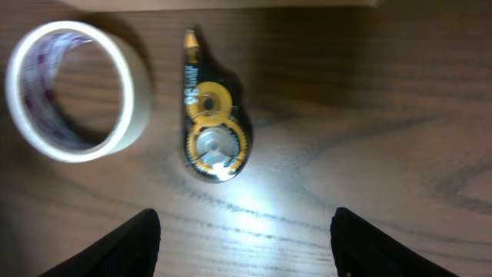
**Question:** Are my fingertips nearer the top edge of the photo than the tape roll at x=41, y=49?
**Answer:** No

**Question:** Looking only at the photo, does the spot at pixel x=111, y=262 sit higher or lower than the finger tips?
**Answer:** Lower

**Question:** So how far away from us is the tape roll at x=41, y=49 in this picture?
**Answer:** 0.163 metres

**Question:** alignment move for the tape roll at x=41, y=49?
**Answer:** Left: 0.134 metres; up: 0.056 metres

